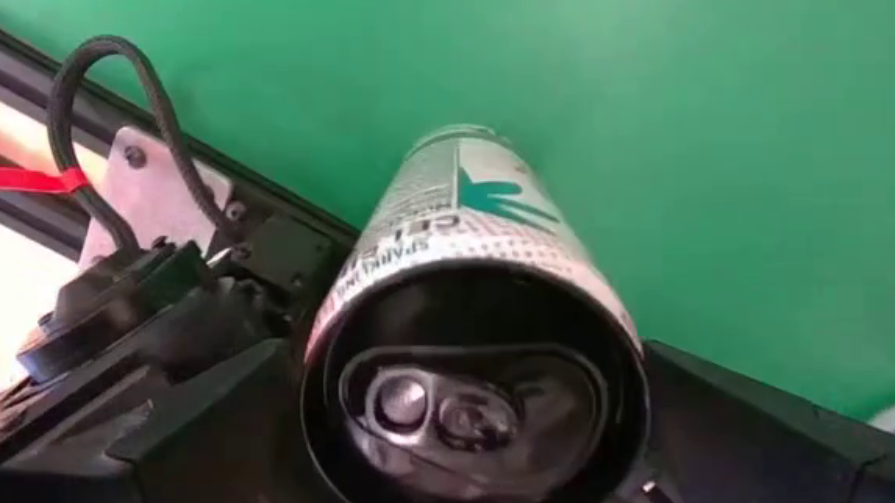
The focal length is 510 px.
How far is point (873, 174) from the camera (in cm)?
22.2
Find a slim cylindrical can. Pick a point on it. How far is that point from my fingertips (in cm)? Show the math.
Where the fingertips would meet: at (463, 360), depth ≈ 11.0 cm
Slim cylindrical can: at (469, 346), depth ≈ 8.0 cm
Ahead = object depth - fingertip depth = 8.0 - 11.0 = -3.0 cm
Right of the fingertips ≈ -0.2 cm
Down from the fingertips ≈ -0.7 cm
Straight-line distance = √(ahead² + right² + down²) = √((-3.0)² + (-0.2)² + (-0.7)²) = 3.1 cm
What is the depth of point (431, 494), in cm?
8.6
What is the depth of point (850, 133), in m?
0.216
